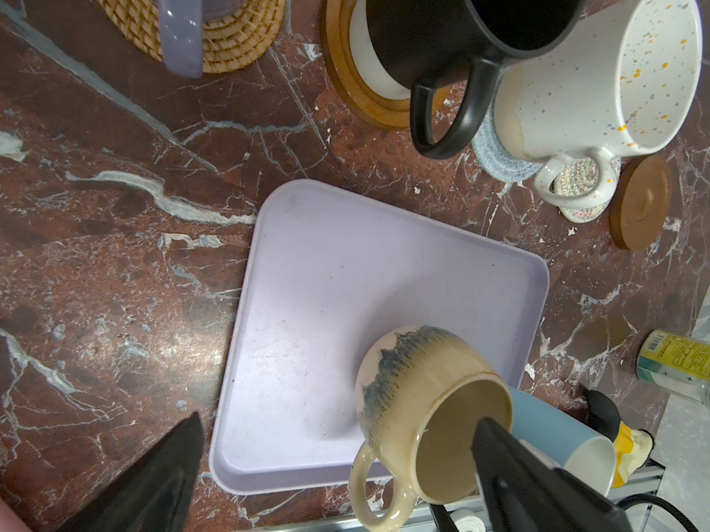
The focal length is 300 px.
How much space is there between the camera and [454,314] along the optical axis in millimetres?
295

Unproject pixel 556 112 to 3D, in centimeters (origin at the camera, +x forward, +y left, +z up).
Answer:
(21.4, -13.8, 9.9)

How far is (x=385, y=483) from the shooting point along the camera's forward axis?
0.984ft

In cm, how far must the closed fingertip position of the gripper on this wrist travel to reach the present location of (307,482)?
19.2

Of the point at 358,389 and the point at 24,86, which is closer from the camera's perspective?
the point at 24,86

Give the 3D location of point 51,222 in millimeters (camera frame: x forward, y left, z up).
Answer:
(155, 168, 23)

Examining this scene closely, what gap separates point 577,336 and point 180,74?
478 millimetres

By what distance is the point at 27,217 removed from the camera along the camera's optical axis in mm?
150

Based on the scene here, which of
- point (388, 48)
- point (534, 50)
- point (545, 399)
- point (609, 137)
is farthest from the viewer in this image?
point (545, 399)

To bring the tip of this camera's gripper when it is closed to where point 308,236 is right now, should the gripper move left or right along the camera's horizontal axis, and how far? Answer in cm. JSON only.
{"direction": "left", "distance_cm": 2.8}

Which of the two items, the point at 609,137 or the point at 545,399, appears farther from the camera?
the point at 545,399

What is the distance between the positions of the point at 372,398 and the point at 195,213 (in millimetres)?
164

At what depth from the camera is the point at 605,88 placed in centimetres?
18.7

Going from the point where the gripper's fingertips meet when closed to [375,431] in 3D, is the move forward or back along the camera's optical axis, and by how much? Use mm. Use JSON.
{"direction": "forward", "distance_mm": 107}

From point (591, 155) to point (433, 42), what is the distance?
0.15 meters

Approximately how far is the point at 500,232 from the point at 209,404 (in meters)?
0.29

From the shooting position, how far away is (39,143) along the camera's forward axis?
14.7 cm

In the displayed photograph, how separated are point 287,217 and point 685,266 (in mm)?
624

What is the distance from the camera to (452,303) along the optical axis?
29.1cm

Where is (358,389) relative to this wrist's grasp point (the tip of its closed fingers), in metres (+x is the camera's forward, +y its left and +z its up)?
(0.130, -0.009, -0.035)

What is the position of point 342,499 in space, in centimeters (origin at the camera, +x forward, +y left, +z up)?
(27.8, 1.3, -20.3)

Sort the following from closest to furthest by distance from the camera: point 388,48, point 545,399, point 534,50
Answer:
point 534,50 < point 388,48 < point 545,399

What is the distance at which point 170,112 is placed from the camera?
17.0 centimetres

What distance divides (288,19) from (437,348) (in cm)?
22.4

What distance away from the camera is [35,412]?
16.6 centimetres

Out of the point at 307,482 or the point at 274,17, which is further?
the point at 307,482

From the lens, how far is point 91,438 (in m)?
0.18
